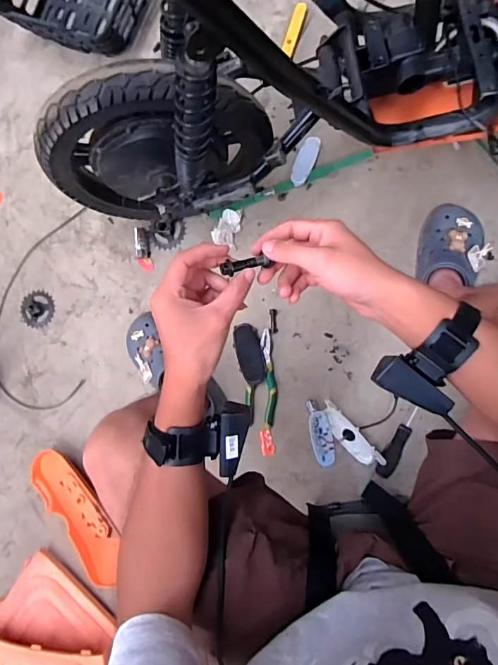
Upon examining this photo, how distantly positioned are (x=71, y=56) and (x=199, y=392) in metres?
1.074

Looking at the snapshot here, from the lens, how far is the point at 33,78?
3.481 feet

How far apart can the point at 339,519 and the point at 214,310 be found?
45.9 centimetres

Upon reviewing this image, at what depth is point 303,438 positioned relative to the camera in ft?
2.861

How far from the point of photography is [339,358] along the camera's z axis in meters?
0.870

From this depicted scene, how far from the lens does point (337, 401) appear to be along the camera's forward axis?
0.868m

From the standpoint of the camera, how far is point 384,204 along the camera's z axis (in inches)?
35.36

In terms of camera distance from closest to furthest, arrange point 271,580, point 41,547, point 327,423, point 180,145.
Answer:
point 271,580, point 180,145, point 327,423, point 41,547

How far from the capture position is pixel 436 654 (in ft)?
1.123

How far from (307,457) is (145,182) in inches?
23.80

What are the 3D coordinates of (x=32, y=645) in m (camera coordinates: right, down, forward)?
(-0.425, 0.615, 0.848)

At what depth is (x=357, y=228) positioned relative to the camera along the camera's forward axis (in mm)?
912

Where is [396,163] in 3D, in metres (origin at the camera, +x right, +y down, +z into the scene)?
(0.303, -0.348, 0.889)

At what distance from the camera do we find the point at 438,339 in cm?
36.4

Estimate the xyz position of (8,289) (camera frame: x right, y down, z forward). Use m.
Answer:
(-0.568, -0.101, 1.021)

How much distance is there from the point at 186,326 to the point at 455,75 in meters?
0.552

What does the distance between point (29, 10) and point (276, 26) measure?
60.3 cm

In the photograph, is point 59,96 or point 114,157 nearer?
point 59,96

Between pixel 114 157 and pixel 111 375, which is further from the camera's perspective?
pixel 111 375

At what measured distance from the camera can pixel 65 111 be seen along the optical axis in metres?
0.595

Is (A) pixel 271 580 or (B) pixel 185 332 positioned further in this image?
(A) pixel 271 580

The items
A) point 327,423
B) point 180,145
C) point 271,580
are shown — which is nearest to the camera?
point 271,580

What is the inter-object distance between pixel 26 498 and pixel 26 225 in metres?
0.628
